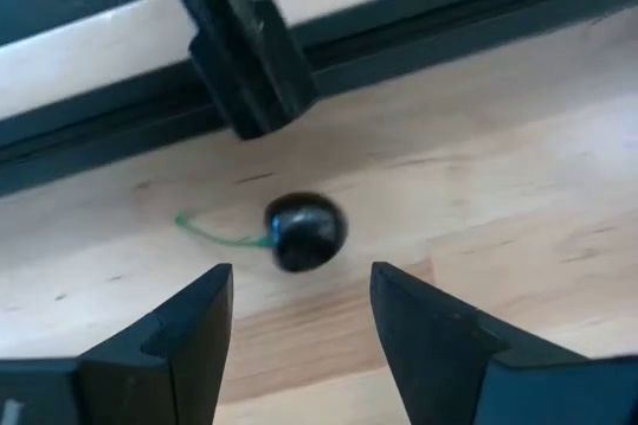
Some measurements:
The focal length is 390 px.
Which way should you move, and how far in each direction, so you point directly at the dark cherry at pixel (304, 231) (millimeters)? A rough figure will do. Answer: left: 1 mm and up: 11 mm
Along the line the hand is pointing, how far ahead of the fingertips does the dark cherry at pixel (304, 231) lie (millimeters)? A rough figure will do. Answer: 9 mm
